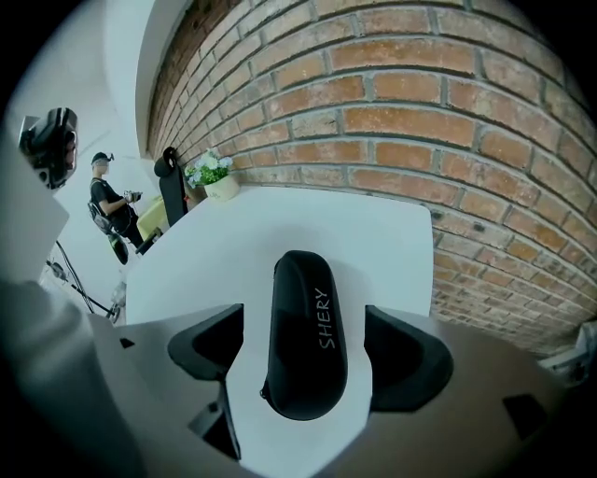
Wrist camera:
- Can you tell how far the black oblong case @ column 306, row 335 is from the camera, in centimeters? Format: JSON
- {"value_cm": 9.6}
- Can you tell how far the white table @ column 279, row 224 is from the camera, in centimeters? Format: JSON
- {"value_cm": 30.9}
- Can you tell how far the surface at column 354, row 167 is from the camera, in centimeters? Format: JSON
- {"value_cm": 27.3}
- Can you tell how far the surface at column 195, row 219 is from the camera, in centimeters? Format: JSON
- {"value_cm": 46.0}
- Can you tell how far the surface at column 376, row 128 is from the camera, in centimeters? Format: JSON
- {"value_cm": 19.6}
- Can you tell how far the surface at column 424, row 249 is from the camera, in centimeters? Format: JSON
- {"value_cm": 17.9}
